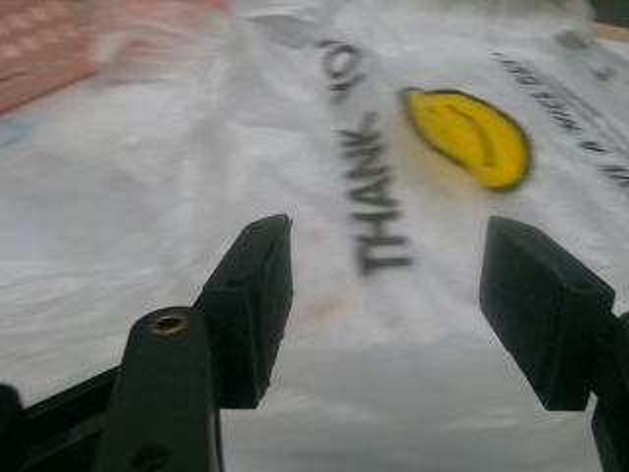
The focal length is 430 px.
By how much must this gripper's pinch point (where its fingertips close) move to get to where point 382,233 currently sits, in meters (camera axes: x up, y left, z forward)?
(0.008, -0.016, 0.106)

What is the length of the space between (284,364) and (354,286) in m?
0.048

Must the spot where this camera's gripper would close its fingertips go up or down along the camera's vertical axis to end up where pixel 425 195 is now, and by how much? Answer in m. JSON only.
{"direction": "up", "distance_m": 0.029}

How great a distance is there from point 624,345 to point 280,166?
218 millimetres

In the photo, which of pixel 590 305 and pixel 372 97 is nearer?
pixel 590 305

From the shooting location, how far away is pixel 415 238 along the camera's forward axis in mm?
212

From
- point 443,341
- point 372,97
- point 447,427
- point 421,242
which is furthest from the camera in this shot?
point 372,97

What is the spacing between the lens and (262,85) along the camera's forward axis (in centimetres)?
33.0

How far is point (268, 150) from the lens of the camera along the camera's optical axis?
272 mm

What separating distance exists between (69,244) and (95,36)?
8.65 inches

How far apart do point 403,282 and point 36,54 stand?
327mm

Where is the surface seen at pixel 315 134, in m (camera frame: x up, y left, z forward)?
(0.066, -0.001, 0.279)

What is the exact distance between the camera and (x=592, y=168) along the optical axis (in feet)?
0.767

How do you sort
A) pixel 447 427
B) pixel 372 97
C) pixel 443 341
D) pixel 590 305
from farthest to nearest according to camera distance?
1. pixel 372 97
2. pixel 443 341
3. pixel 447 427
4. pixel 590 305

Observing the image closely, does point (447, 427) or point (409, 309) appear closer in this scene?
point (447, 427)

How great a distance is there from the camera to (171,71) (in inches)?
14.22

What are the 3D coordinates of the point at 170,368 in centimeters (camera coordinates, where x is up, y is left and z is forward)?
(-1.9, 2.0, 6.2)

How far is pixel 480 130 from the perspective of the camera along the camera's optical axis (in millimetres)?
267

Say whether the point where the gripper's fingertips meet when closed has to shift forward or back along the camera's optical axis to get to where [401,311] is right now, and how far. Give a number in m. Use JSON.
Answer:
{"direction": "forward", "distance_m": 0.074}

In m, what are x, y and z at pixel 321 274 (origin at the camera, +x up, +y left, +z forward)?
(-0.018, -0.004, 0.204)

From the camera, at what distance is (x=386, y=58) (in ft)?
1.123

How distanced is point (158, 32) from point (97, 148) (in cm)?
17.7

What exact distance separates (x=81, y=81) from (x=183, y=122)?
12.5 cm

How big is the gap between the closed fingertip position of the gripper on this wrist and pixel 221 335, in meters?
0.051

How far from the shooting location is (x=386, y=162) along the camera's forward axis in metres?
0.254

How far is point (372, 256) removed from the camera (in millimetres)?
207

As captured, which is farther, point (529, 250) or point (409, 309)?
point (409, 309)
